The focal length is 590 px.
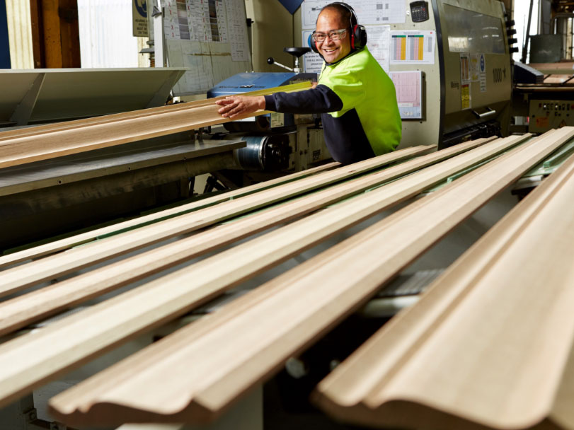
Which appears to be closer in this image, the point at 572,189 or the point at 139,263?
the point at 139,263

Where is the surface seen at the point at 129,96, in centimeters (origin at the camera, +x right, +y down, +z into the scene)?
(-71, -53, 268)

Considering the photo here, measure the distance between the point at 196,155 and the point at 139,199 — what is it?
32 centimetres

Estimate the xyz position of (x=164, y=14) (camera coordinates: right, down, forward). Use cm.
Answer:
(-58, -95, 281)

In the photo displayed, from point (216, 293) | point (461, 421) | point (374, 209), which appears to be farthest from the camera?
point (374, 209)

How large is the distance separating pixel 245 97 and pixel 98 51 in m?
3.93

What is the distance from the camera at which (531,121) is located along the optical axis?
4640mm

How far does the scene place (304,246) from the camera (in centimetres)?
85

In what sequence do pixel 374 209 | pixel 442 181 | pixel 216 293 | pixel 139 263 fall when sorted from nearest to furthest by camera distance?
pixel 216 293, pixel 139 263, pixel 374 209, pixel 442 181

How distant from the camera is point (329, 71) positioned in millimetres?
2465

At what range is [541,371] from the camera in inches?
16.5

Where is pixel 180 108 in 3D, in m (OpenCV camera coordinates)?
(-0.39, -0.39, 2.17)

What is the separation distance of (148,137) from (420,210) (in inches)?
45.4

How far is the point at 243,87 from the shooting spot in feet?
9.14

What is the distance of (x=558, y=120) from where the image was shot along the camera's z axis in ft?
14.6

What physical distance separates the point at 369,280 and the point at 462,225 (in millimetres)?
530

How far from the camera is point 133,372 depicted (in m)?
0.49

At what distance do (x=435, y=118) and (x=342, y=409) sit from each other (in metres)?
3.02

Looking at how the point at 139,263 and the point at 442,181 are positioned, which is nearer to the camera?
the point at 139,263

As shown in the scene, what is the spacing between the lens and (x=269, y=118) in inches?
107

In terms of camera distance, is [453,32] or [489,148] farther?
[453,32]

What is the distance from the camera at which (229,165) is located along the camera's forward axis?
255cm

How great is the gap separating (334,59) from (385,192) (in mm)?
1298
